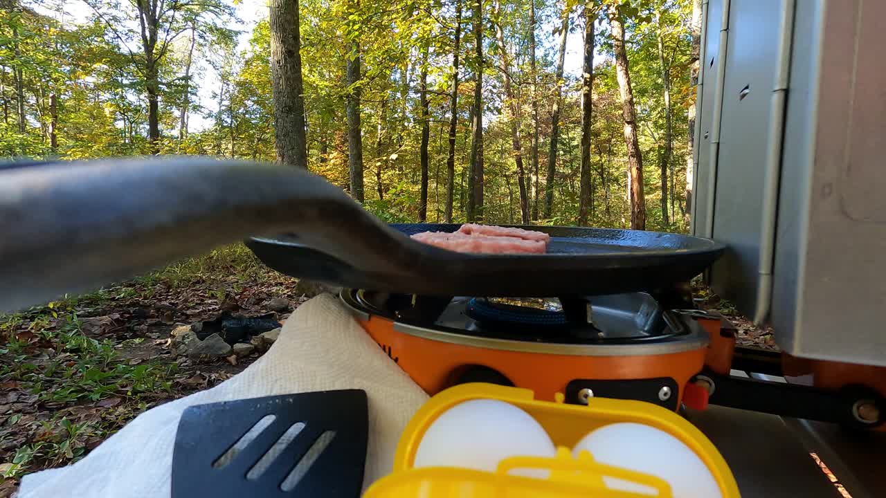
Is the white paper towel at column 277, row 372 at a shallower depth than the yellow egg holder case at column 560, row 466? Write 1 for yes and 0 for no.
0

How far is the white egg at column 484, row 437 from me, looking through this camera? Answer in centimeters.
The depth is 18.1 cm.

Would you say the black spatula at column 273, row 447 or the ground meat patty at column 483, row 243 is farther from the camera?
I'd go with the ground meat patty.

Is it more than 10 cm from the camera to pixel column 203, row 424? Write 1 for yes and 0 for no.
1

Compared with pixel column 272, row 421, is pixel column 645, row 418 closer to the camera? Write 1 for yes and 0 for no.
1

